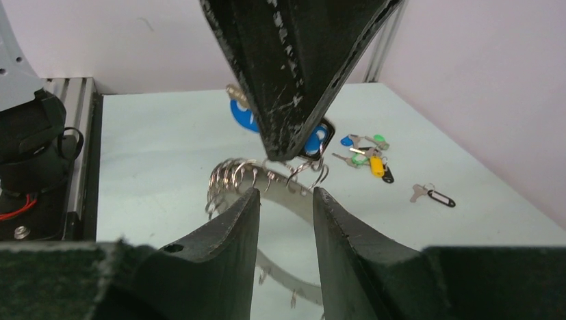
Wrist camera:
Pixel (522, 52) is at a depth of 52.4 cm.
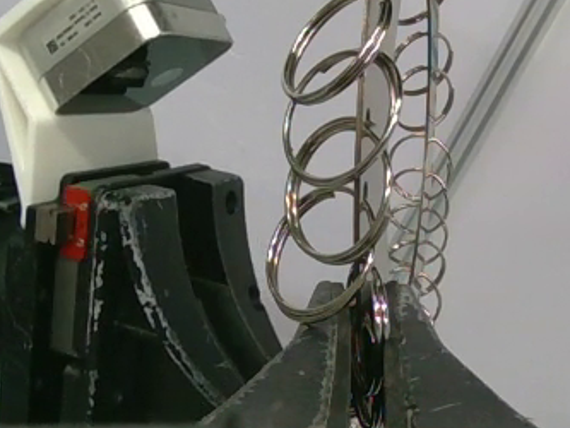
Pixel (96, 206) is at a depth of 19.7 cm.
